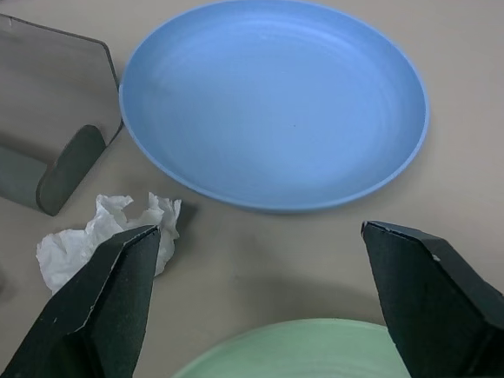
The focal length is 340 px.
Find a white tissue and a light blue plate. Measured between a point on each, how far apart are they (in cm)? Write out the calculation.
White tissue: at (64, 251), depth ≈ 15.5 cm
Light blue plate: at (279, 105), depth ≈ 22.6 cm
Offset in the image plane ≈ 14.0 cm
Depth offset = 22.6 − 15.5 = 7.1 cm
Total distance = √(offset in the image plane² + depth offset²) = √(14.0² + 7.1²) = 15.7 cm
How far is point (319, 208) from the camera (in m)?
0.166
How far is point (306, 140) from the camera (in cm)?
21.0
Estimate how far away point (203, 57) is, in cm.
24.5
